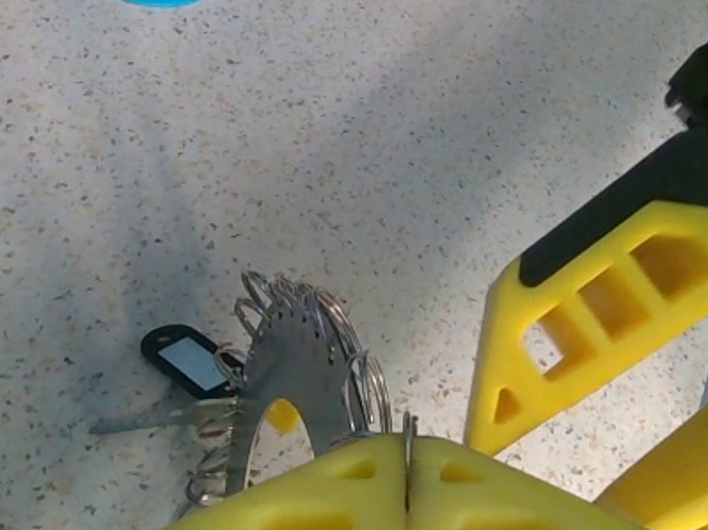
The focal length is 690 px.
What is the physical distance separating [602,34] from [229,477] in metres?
0.388

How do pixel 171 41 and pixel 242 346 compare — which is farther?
pixel 171 41

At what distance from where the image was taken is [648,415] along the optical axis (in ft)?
1.026

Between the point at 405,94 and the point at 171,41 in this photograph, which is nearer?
the point at 171,41

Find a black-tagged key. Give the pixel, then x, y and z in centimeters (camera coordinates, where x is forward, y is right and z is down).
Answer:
(188, 362), at (26.6, -6.1, 3.6)

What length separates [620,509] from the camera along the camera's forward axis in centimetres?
12.4

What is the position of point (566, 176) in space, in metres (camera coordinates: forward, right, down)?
(0.379, 0.120, -0.050)

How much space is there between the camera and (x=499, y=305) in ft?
0.393

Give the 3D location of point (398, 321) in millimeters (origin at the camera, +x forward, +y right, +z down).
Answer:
(302, 20, 24)

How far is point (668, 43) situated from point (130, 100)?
380mm

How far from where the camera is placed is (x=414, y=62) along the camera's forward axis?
39.1cm

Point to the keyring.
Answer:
[297,366]

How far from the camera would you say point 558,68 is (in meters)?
0.429

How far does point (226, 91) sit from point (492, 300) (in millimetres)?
252

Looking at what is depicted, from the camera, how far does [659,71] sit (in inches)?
18.13

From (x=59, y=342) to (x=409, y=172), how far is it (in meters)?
0.178

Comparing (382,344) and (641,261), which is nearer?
(641,261)

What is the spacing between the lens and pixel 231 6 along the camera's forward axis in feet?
1.217

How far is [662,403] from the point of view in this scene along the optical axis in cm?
31.9
